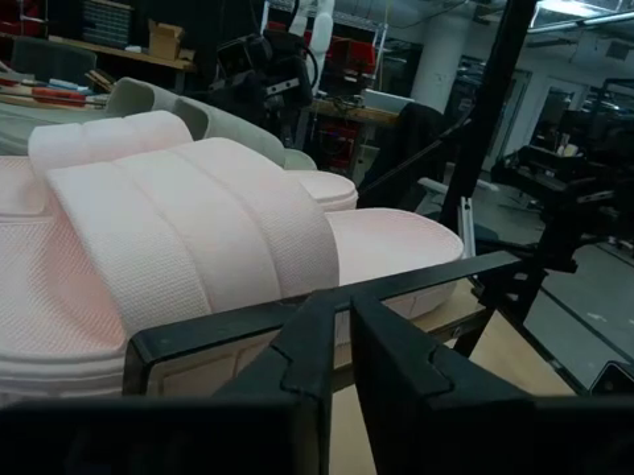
(1) what's the real distance the point at <428, 149> to the point at <234, 210>
[A] 0.37 m
[B] 0.66 m
Solution: [B]
(2) is the camera less than 0.17 m away from the point at <419, 360>
[A] Yes
[B] No
Solution: [A]
(3) Determine whether the point at <587, 69> is positioned at a distance of less than 2 m from the camera.
[A] Yes
[B] No
Solution: [B]
(4) Straight-line distance, the point at <485, 45> to the point at <54, 29>?
[A] 7.95 m
[B] 4.20 m
Solution: [B]
(5) Is the camera closer to the point at <485, 45> than to the point at <234, 210>?
[A] Yes
[B] No
Solution: [B]
